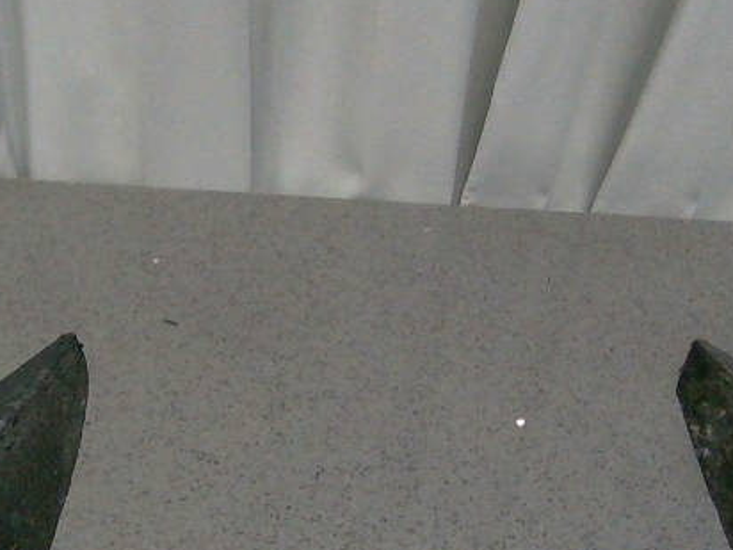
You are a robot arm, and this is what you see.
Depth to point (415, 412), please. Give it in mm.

Approximately 467 millimetres.

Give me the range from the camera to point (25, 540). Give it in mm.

Approximately 82 millimetres.

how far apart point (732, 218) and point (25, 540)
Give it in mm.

Approximately 747 millimetres.

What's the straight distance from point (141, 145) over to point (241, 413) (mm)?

Approximately 297 millimetres.

